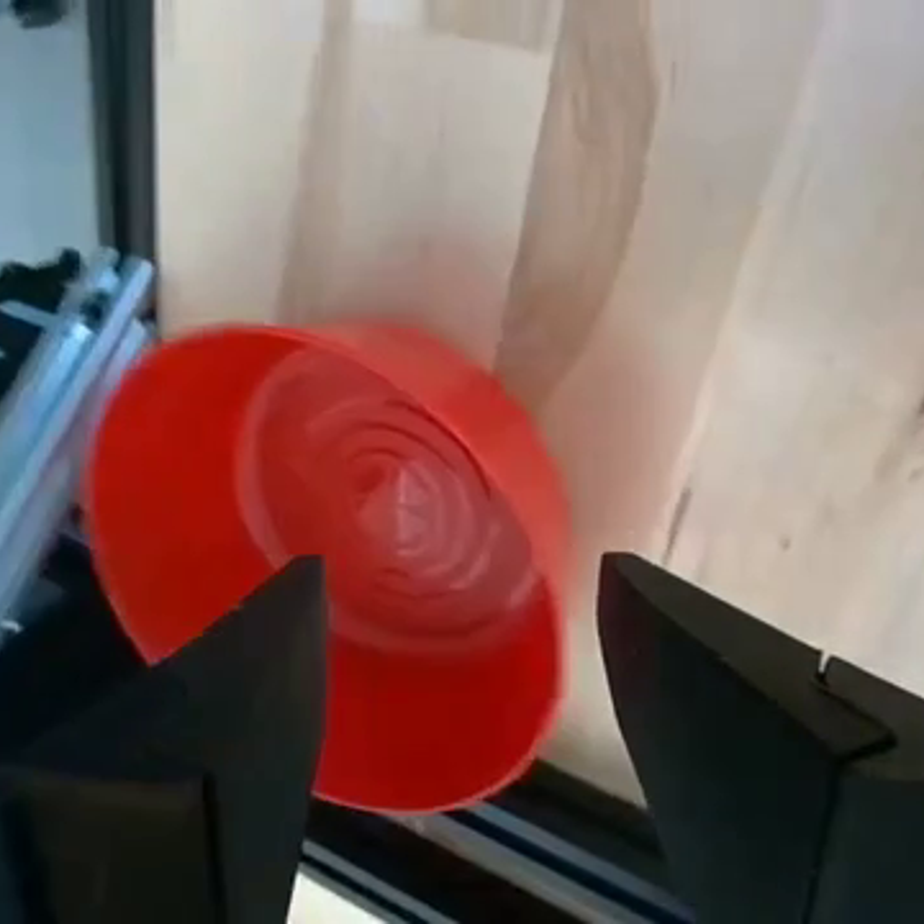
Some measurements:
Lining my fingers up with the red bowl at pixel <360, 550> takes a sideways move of 2.3 cm to the left.
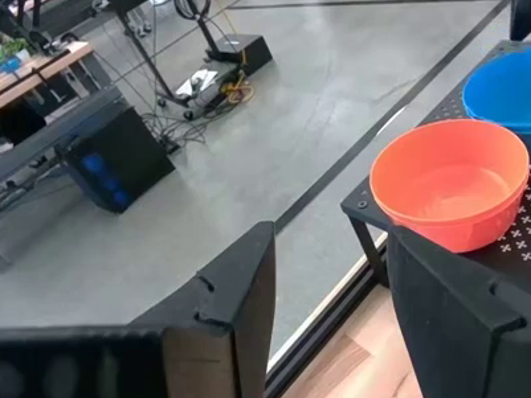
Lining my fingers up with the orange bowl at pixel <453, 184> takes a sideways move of 12.5 cm to the right.
